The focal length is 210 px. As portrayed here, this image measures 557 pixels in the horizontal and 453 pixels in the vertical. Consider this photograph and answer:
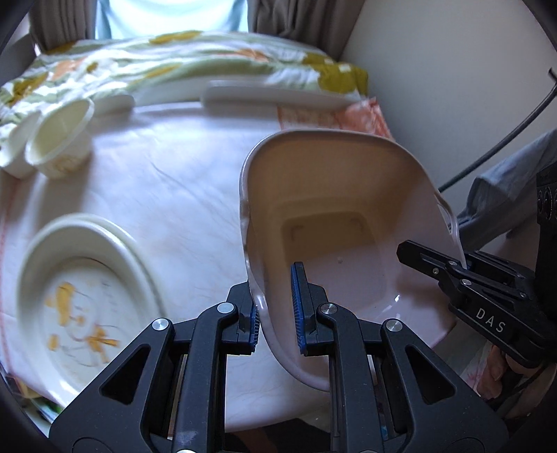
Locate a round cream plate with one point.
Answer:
(84, 296)

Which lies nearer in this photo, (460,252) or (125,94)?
(460,252)

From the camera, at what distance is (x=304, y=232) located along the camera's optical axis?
0.535 feet

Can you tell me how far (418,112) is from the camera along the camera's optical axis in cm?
63.2

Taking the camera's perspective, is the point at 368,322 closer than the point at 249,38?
Yes

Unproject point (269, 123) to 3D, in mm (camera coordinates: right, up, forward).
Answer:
(-13, 126, 280)

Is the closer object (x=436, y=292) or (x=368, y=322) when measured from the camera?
(x=368, y=322)

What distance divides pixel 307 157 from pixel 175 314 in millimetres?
164

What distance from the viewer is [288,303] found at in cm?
13.5

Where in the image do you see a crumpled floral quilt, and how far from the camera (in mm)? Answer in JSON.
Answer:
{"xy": [139, 63], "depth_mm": 548}

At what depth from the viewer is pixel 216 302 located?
0.167 m

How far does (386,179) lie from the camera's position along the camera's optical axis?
0.534ft

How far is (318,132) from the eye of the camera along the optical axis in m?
0.135

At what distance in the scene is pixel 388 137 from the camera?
0.890 feet

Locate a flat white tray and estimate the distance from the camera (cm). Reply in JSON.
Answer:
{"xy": [275, 94], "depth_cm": 27.9}

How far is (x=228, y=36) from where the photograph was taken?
700 millimetres

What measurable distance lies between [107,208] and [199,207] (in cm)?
10.6

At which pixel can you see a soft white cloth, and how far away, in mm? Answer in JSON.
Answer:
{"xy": [167, 195], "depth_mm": 198}

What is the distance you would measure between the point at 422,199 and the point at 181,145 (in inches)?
10.03

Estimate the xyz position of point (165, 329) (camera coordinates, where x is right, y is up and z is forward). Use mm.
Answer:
(-41, -41, 61)

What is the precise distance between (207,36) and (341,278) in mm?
1050
